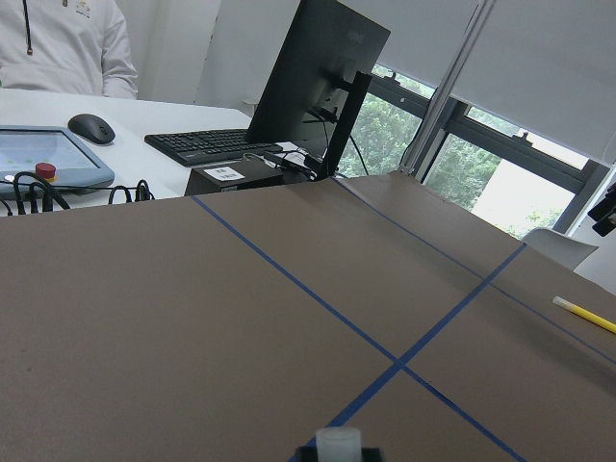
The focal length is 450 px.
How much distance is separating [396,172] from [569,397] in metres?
0.797

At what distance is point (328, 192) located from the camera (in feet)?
3.081

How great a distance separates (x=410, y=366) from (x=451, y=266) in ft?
1.178

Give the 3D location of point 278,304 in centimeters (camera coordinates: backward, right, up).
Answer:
(-53.7, -3.5, -8.6)

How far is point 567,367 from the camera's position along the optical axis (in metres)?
0.672

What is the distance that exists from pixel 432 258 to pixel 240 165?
459 mm

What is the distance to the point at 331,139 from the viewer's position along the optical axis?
1.120m

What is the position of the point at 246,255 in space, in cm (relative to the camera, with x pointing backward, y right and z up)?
(-60.5, -8.3, -3.1)

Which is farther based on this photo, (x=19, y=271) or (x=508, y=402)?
(x=508, y=402)

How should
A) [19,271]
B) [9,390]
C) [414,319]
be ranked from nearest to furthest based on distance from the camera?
[9,390] → [19,271] → [414,319]

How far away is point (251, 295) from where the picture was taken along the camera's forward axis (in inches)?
20.92

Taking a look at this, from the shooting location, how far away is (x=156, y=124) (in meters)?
1.215

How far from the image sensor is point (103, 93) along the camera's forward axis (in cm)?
151.7

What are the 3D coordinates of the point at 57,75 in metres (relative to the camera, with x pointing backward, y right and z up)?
(-1.365, -0.769, 0.483)

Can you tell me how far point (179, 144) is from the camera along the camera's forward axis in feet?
3.618

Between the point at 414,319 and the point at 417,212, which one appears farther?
the point at 417,212

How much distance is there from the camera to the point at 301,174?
3.799ft

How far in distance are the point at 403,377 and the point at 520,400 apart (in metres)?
0.167

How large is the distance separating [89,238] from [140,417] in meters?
0.246

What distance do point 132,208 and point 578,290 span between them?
94.1 centimetres

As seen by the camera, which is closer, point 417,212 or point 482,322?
point 482,322

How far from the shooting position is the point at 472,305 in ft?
2.392

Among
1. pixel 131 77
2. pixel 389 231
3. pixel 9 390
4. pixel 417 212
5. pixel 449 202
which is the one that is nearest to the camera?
pixel 9 390
